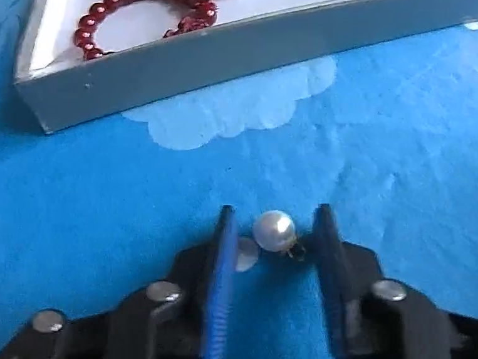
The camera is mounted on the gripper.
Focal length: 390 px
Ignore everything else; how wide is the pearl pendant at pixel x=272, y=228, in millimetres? roughly 14 mm
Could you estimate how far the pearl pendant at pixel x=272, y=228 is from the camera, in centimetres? roughly 12.0 cm
